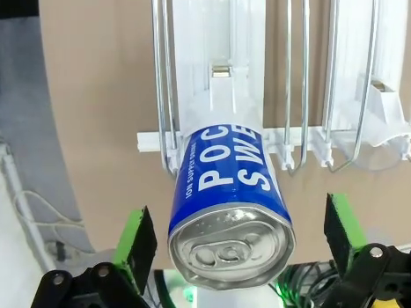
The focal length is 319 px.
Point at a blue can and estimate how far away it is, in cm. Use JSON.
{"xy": [225, 201], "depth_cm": 11.4}
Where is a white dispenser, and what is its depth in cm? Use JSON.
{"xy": [209, 25], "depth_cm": 21.5}
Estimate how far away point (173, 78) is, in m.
0.23
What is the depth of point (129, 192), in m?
0.28
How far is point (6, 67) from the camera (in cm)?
112.5
